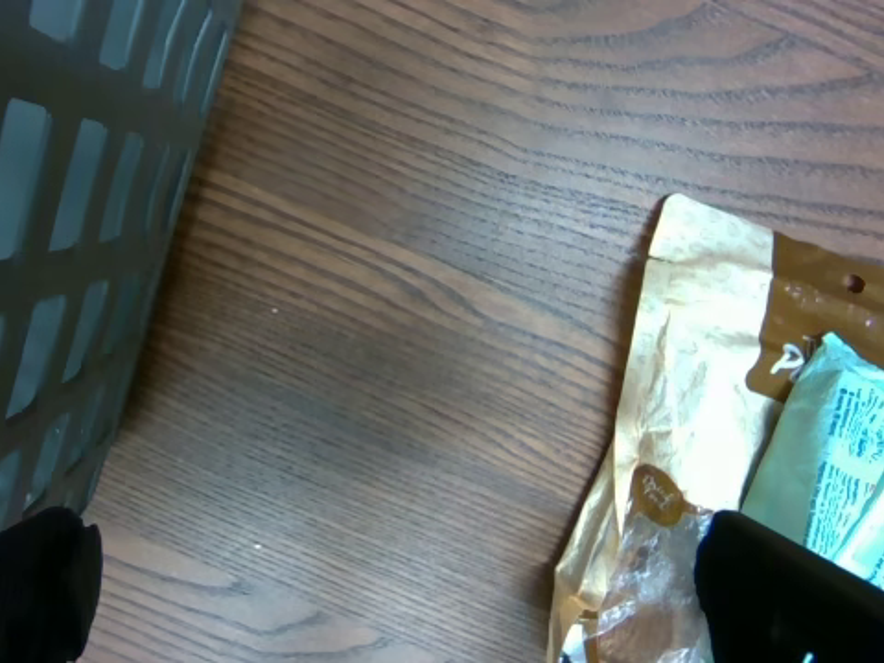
Where would the tan snack bag at (x=750, y=291) land, top or bottom, once the image is given a quarter-turn counterclockwise?
Answer:
Top
If this photo were cropped to just its left half, would most of the tan snack bag at (x=750, y=291) survive the crop?
Answer:
No
